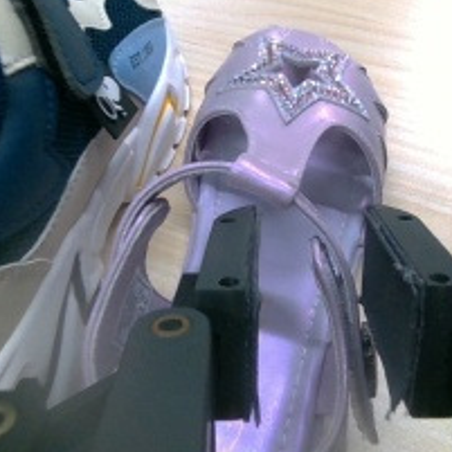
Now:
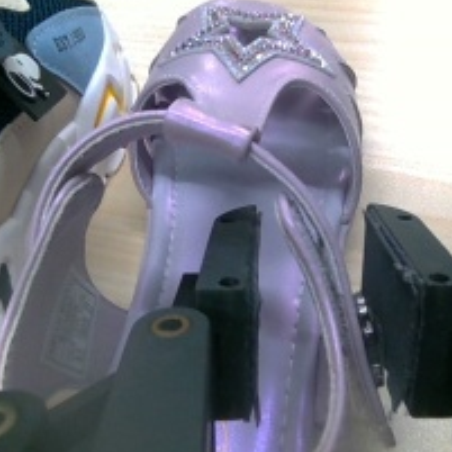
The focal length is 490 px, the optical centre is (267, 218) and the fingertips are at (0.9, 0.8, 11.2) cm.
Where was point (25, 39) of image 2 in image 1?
[108, 60]
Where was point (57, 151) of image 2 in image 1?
[122, 155]
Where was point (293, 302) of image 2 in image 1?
[308, 312]
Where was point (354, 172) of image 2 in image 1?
[374, 199]
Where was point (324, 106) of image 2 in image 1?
[355, 146]
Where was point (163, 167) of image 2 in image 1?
[208, 177]
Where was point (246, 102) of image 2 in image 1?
[291, 146]
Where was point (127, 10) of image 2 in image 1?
[183, 7]
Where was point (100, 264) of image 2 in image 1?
[151, 255]
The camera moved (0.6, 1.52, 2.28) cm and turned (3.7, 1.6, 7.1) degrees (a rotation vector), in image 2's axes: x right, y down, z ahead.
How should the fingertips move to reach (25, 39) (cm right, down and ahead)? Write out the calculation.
In image 1: (108, 60)
Lens distortion: small
Corrected for the turn = (108, 60) rotated by (-3.7, -1.6, -7.1) degrees = (79, 114)
Disparity in y = 114 − 39 = 75 px
Pixels from centre = 114 − 218 = -104 px
Depth = (focal length × move down − pixels from centre × move ahead) / disparity = (490 × 1.52 − (-104) × 2.28) / 75 = (744.8 − (-237.12)) / 75 = 981.92 / 75 = 13.1 cm
Right of the camera = (x − centre x) × depth / focal length = (25 − 267) × 13.1 / 490 = -6.5 cm
Down from the camera = (y − centre y) × depth / focal length = (39 − 218) × 13.1 / 490 = -4.8 cm
From the fingertips = (right, down, depth) − fingertips = (-6.5, -4.8, 13.1) − (0.9, 0.8, 11.2) = (-7.4, -5.6, 1.9) cm
Between the fingers? no
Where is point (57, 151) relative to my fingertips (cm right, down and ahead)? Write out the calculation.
In image 1: (122, 155)
Lens distortion: small
Corrected for the turn = (122, 155) rotated by (-3.7, -1.6, -7.1) degrees = (103, 206)
Disparity in y = 206 − 151 = 55 px
Pixels from centre = 206 − 218 = -12 px
Depth = (focal length × move down − pixels from centre × move ahead) / disparity = (490 × 1.52 − (-12) × 2.28) / 55 = (744.8 − (-27.36)) / 55 = 772.16 / 55 = 14.0 cm
Right of the camera = (x − centre x) × depth / focal length = (57 − 267) × 14.0 / 490 = -6.0 cm
Down from the camera = (y − centre y) × depth / focal length = (151 − 218) × 14.0 / 490 = -1.9 cm
From the fingertips = (right, down, depth) − fingertips = (-6.0, -1.9, 14.0) − (0.9, 0.8, 11.2) = (-6.9, -2.7, 2.8) cm
Between the fingers? no
